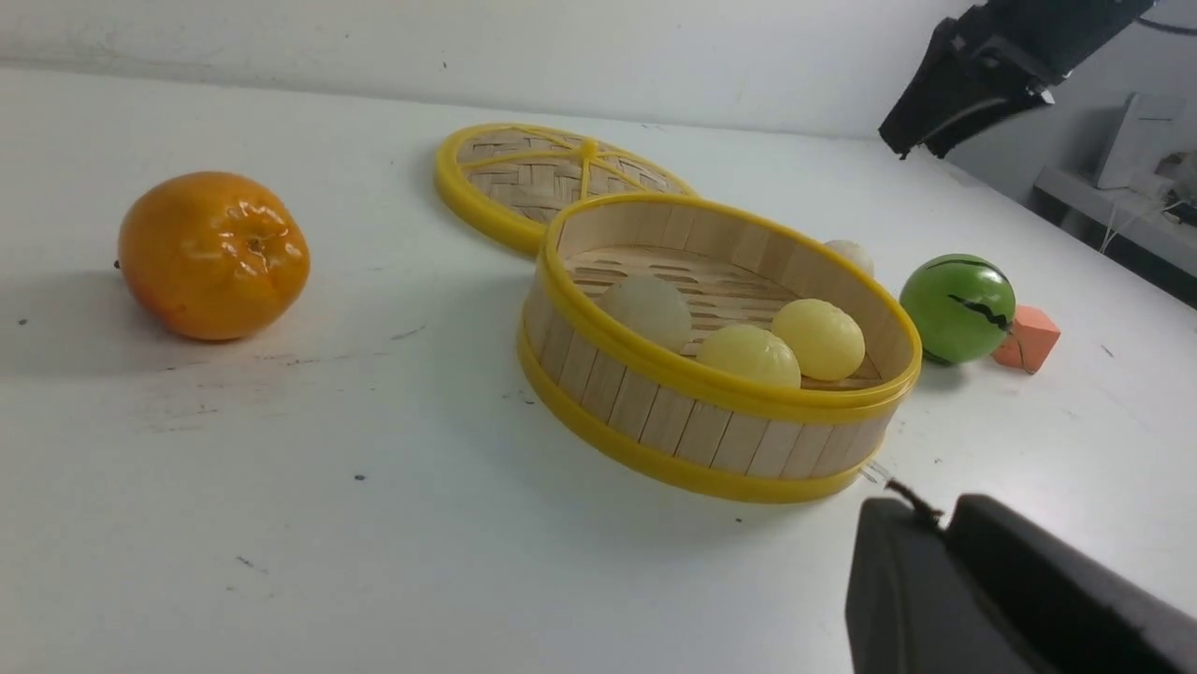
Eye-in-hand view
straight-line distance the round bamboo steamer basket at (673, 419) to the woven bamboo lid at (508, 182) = 0.288 m
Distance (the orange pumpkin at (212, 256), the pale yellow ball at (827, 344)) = 0.321 m
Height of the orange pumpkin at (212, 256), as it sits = 0.073 m
